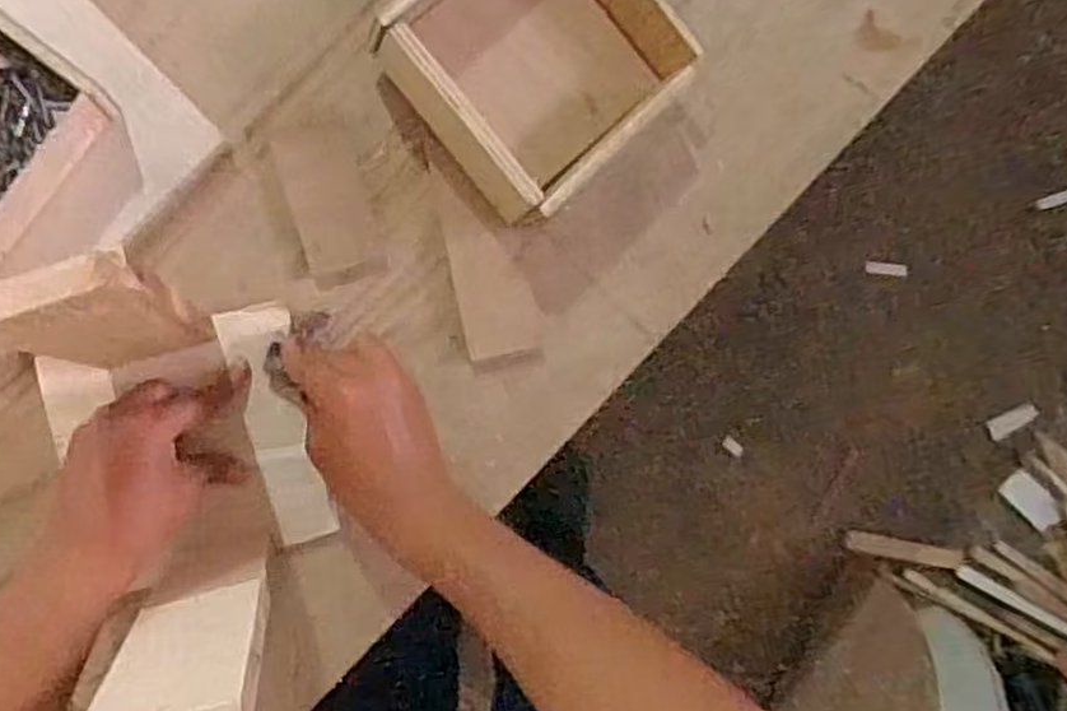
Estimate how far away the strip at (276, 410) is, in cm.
55.8
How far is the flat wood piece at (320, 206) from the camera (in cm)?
56.2
